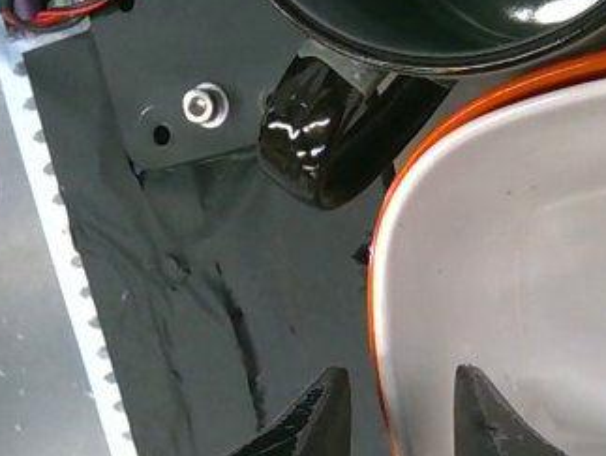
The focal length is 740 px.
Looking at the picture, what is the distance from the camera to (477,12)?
190mm

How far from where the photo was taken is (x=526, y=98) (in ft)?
0.413

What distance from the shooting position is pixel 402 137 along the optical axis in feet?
0.540

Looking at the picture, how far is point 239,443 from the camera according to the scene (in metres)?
0.249

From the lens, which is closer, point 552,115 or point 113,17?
point 552,115

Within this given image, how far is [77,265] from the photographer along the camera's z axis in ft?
0.880

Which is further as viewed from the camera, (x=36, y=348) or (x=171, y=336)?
(x=36, y=348)

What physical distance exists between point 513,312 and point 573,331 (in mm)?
15

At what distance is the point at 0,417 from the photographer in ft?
0.972

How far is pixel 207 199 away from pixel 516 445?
16.0 centimetres

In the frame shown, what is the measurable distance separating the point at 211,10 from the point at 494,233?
0.386ft

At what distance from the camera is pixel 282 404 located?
24.0 cm

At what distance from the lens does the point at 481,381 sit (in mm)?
128

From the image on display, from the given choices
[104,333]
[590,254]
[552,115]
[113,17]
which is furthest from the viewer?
[104,333]

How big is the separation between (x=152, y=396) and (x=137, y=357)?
0.048 feet

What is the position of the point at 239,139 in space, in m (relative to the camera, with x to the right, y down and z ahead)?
(-0.018, -0.026, 0.227)

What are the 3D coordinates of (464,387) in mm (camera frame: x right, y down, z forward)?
(29, 28, 127)
